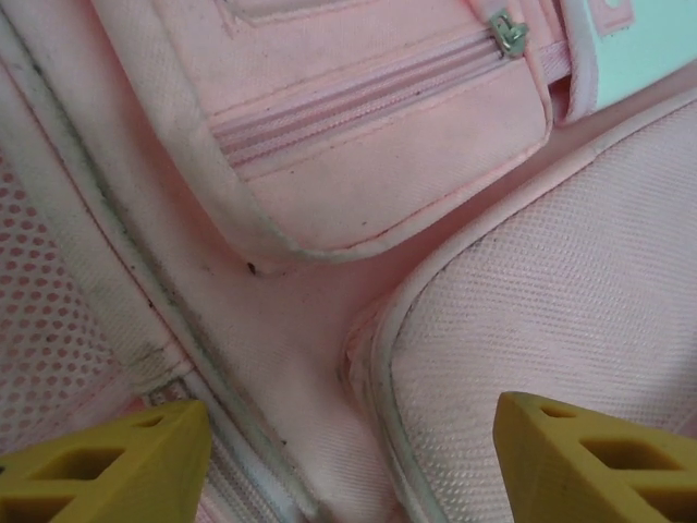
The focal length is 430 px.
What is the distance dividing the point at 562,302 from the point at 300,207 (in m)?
0.080

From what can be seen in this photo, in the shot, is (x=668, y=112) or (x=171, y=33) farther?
(x=668, y=112)

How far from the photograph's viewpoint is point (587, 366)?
0.406 ft

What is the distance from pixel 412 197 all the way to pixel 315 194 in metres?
0.025

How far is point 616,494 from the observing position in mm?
55

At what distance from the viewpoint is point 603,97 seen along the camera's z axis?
138mm

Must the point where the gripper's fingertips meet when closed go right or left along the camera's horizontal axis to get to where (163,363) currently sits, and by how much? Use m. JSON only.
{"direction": "left", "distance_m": 0.039}

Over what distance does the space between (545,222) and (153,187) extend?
0.101m

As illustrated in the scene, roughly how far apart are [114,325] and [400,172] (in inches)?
2.83

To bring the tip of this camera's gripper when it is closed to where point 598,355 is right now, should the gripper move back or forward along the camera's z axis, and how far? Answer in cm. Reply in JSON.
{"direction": "forward", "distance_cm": 3.2}

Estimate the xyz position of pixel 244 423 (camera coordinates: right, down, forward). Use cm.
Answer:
(-2.3, 3.8, 9.8)

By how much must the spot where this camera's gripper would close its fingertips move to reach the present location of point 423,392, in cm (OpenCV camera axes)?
(1.8, -0.2, 0.9)

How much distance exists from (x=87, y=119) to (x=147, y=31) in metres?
0.021

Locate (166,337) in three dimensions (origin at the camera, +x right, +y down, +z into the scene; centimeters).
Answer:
(-3.8, 1.7, 9.0)

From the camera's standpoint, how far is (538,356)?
0.381 ft

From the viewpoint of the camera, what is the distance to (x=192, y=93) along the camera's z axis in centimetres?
8.2

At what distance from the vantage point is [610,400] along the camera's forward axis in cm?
12.7

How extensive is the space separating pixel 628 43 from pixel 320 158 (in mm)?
125

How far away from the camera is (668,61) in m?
0.154

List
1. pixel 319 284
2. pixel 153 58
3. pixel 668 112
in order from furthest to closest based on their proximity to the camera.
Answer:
pixel 668 112 → pixel 319 284 → pixel 153 58

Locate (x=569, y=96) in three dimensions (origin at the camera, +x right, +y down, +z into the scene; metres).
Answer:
(0.074, -0.053, 0.138)

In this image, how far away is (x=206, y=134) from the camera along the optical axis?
0.083 meters

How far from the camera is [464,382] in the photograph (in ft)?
0.349

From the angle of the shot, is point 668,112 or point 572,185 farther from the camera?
point 668,112

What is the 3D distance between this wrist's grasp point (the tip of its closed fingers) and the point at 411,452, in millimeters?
20

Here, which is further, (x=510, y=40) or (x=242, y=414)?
(x=510, y=40)

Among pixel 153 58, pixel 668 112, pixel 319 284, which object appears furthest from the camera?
pixel 668 112
